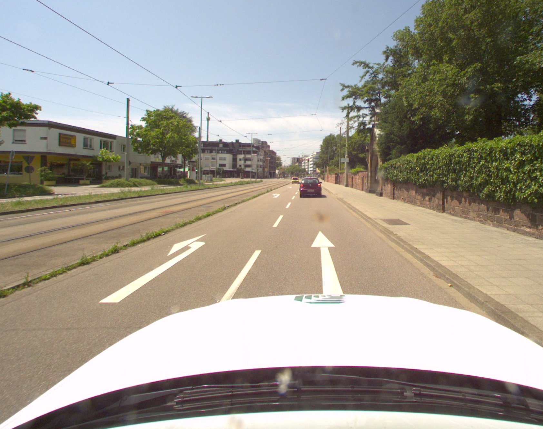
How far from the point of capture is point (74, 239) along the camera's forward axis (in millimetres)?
8376

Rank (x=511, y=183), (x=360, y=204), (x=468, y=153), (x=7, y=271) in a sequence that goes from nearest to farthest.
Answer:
(x=7, y=271)
(x=511, y=183)
(x=468, y=153)
(x=360, y=204)

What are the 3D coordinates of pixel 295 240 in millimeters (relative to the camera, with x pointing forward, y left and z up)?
(7585, -619, -597)

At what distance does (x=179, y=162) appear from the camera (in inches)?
2789

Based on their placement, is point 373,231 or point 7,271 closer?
point 7,271

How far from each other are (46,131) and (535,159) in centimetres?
4366

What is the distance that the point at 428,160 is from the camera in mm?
11496

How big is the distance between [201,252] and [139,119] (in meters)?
46.7

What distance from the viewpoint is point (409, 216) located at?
10.2 m

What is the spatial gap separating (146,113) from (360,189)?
3444 cm

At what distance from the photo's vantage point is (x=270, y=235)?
8238 millimetres

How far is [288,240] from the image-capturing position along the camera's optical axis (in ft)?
24.8

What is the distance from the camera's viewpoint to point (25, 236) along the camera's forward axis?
8765 millimetres

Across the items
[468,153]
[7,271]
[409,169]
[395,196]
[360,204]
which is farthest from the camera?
[395,196]

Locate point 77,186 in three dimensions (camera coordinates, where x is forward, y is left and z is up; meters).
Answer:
(37.08, 20.52, 3.19)

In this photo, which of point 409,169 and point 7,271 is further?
point 409,169

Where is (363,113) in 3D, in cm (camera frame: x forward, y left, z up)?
(2490, -790, 843)

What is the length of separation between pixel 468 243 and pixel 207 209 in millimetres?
11145

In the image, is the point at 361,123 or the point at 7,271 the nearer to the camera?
the point at 7,271

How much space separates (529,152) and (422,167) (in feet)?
21.2

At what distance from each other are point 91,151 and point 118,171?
9.65 meters

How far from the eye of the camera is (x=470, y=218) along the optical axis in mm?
9201

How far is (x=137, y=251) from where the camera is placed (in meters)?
7.11
